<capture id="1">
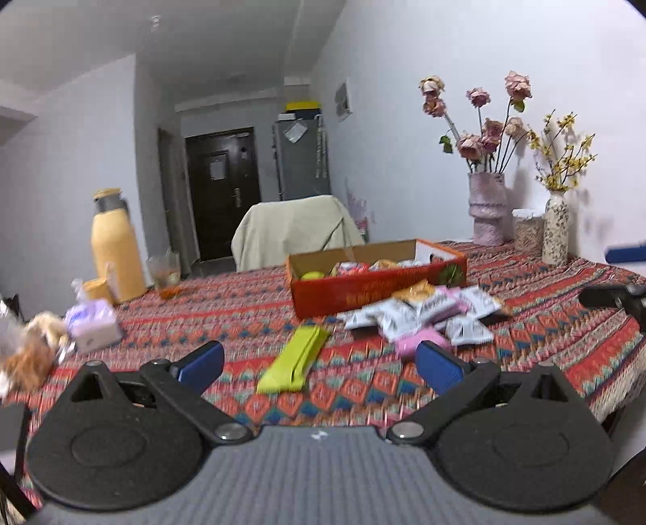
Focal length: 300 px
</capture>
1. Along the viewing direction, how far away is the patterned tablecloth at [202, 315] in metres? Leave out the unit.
0.55
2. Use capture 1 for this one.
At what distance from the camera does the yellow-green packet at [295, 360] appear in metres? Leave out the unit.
0.34
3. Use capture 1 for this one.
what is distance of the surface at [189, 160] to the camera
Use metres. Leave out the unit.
4.37
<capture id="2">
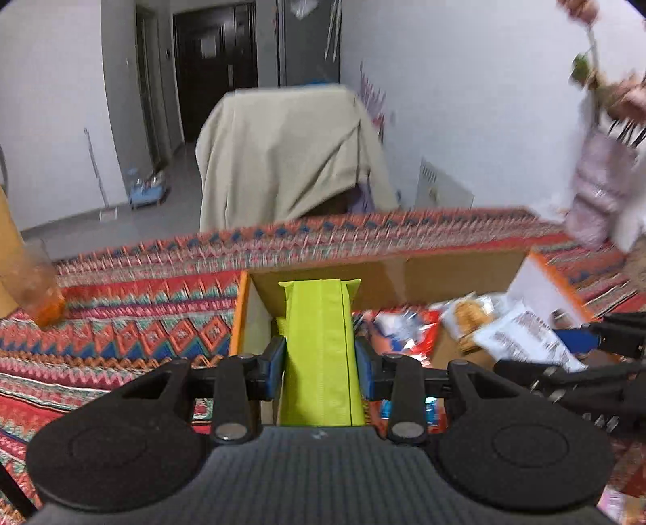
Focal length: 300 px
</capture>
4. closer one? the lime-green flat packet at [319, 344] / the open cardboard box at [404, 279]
lime-green flat packet
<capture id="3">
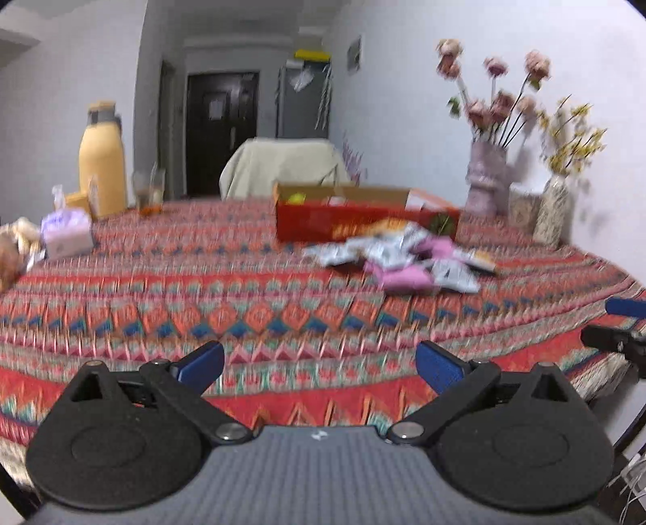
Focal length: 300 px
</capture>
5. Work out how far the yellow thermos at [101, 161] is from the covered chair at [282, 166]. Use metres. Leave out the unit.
0.86
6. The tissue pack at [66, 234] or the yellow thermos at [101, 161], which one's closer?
tissue pack
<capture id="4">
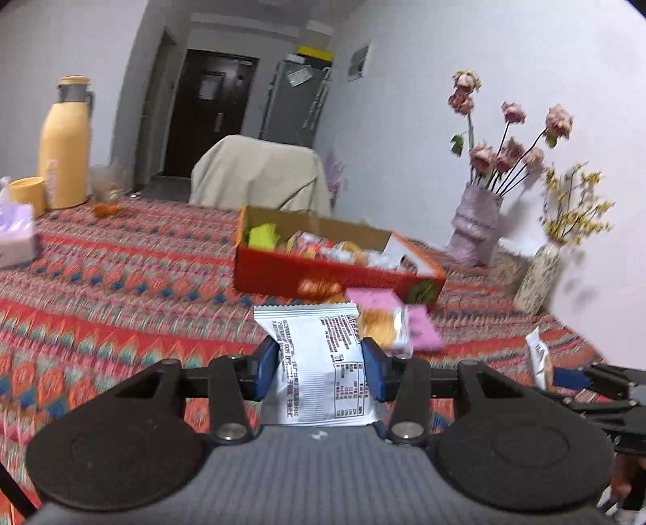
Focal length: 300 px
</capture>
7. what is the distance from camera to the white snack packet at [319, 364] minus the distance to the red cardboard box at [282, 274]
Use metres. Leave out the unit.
-0.26
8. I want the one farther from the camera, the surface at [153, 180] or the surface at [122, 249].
surface at [153, 180]
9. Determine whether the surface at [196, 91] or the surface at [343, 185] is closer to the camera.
surface at [343, 185]
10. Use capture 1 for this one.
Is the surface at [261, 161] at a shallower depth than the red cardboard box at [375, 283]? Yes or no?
No
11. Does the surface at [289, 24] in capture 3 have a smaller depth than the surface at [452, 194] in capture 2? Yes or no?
No
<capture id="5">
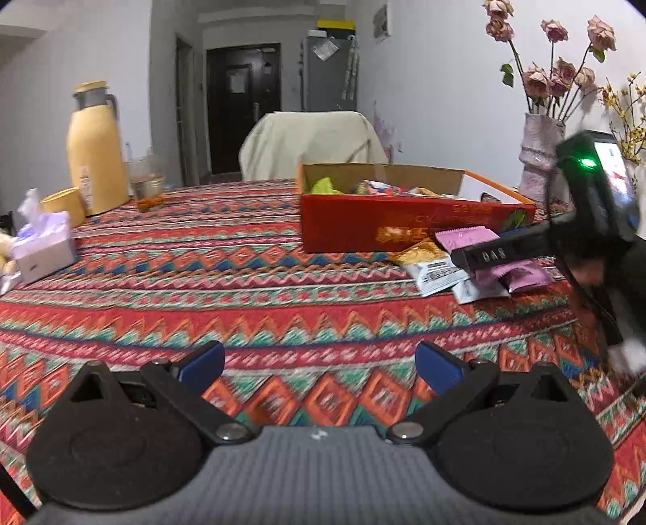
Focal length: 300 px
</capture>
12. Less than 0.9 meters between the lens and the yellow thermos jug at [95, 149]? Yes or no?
Yes
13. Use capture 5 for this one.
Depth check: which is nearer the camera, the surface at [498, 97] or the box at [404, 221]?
box at [404, 221]
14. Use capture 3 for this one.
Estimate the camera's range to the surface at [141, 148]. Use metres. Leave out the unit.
2.44
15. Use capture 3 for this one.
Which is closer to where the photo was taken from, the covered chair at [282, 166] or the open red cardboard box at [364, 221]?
open red cardboard box
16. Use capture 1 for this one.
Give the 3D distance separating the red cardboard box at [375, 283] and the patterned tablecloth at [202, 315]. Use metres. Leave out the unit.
0.33
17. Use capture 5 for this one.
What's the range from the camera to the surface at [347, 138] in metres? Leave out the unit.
1.16
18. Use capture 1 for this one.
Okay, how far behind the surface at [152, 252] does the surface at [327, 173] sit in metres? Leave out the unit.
0.54
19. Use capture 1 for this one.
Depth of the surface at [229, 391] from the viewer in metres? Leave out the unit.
0.31
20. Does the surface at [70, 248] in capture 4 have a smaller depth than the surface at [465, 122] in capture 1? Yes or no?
Yes
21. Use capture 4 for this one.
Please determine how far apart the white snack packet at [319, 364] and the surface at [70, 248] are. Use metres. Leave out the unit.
0.47
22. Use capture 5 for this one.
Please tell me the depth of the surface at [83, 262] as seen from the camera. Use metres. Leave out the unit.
0.32
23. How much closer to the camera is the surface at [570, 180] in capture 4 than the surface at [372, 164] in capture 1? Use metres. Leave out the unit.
1.49
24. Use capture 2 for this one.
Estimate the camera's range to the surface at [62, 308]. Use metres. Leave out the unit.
0.30
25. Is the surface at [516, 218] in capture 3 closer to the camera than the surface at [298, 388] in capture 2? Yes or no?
No
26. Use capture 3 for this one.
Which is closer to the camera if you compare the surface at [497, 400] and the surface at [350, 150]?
surface at [497, 400]
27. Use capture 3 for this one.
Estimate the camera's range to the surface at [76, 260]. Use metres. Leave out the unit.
0.37
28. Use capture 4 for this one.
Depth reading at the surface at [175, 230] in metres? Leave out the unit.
0.53
